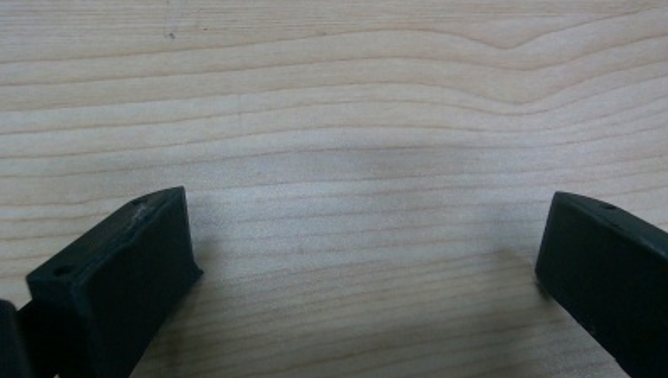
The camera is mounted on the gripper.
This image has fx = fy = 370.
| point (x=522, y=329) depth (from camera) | 9.1cm |
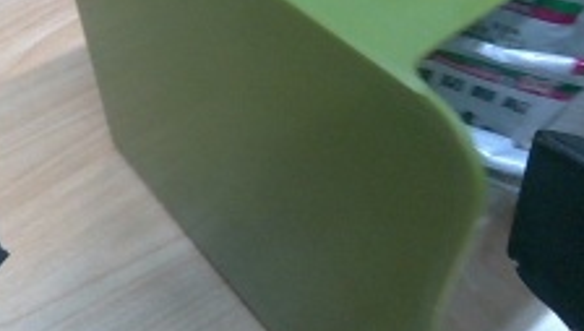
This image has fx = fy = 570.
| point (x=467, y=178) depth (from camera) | 8.0cm |
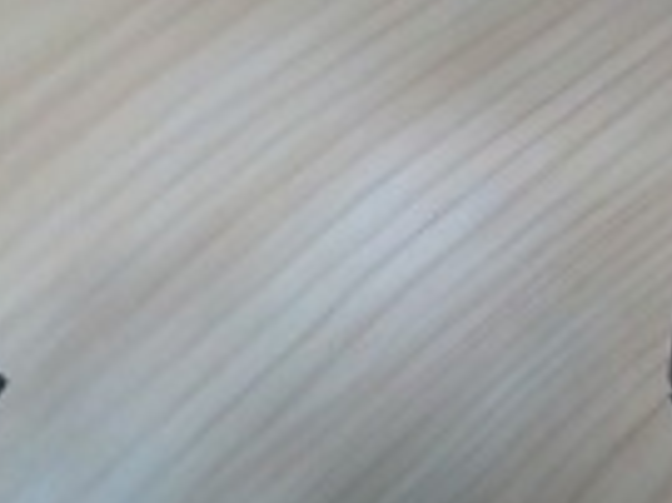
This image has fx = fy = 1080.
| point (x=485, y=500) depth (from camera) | 13.7cm |
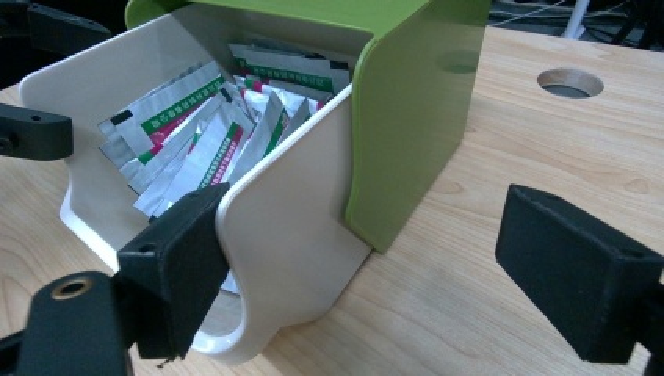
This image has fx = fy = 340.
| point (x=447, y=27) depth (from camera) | 14.7cm |
